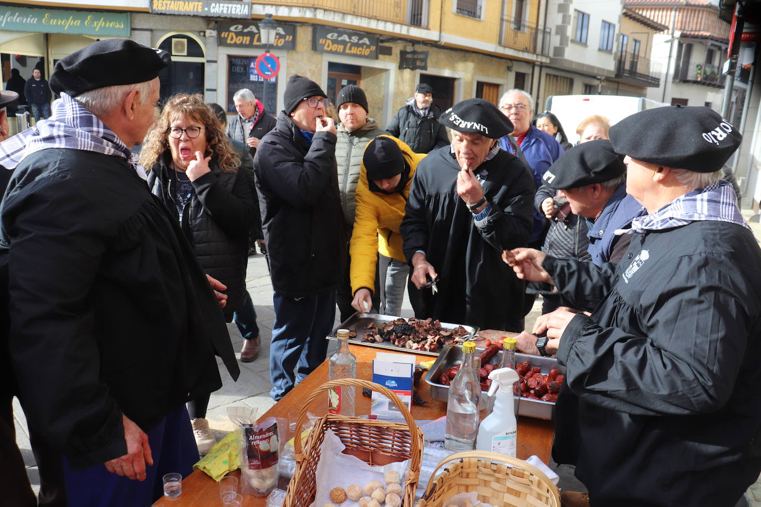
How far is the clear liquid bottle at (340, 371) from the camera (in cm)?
219.3
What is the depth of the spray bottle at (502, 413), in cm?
179.0
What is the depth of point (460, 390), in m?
1.92
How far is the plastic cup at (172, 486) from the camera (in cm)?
166.8
